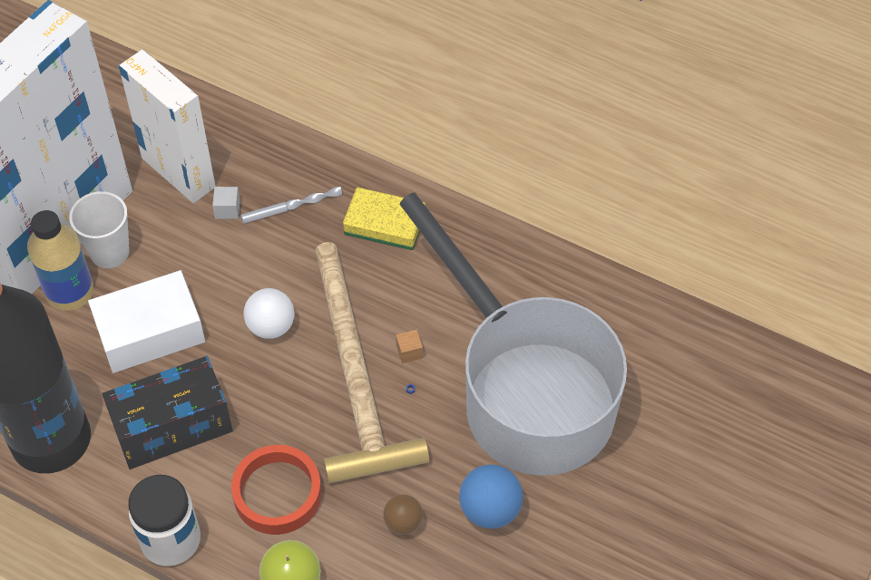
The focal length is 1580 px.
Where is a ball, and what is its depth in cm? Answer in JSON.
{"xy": [491, 496], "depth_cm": 161.2}
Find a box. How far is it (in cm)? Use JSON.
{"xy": [168, 411], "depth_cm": 165.8}
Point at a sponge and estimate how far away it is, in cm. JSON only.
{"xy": [379, 219], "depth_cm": 184.7}
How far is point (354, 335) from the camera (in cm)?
176.3
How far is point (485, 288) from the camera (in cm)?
170.8
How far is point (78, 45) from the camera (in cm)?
165.7
